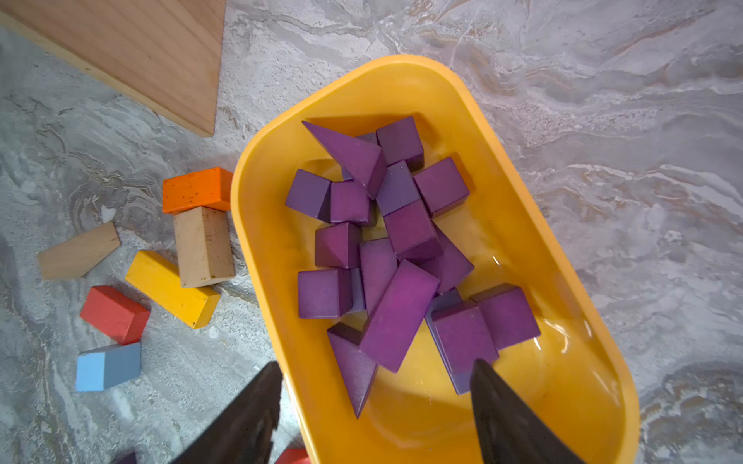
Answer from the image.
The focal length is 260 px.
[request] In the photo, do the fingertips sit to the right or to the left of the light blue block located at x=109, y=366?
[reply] right
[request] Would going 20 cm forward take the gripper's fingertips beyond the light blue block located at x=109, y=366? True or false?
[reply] true
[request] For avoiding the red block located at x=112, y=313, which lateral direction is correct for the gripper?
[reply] right
